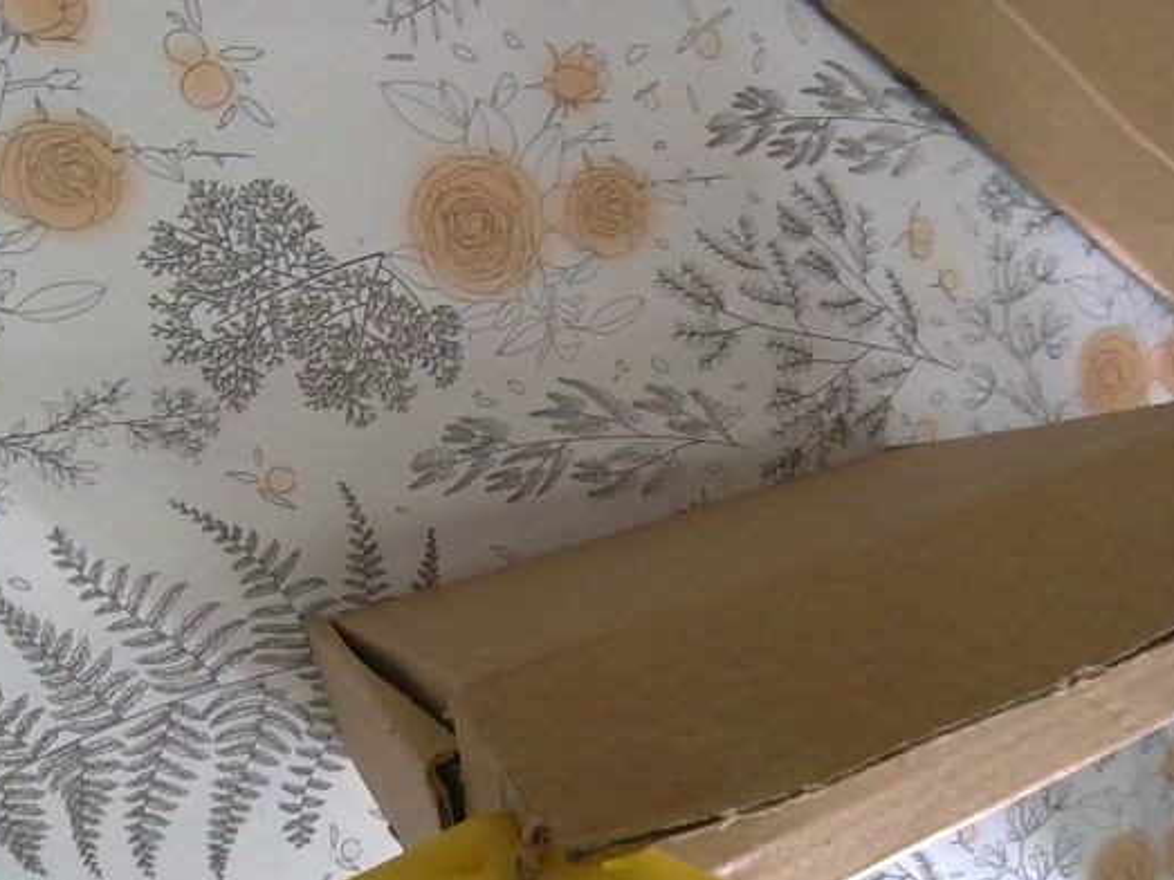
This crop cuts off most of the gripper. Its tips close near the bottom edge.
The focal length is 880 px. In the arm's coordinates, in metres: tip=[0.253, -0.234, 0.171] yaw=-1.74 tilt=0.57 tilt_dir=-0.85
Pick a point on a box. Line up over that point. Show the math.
Box: at (1098, 95)
Spot straight below the gripper: (324, 664)
Error right in the picture: about 0.277 m
Error up in the picture: about 0.186 m
Picture right, in the arm's axes = (cos(yaw), sin(yaw)) = (cos(-1.74), sin(-1.74)) = (-0.168, -0.986)
Picture up, in the arm's axes = (-sin(yaw), cos(yaw)) = (0.986, -0.168)
Move = error right * picture right + error up * picture up = 0.277 * (-0.168, -0.986) + 0.186 * (0.986, -0.168) = (0.137, -0.304) m
Goal = tip + move = (0.253, -0.234) + (0.137, -0.304) = (0.390, -0.538) m
Distance to move = sqrt(0.137^2 + (-0.304)^2) = 0.333 m
Lined up already (within 0.02 m)? 0.333 >= 0.02, so no
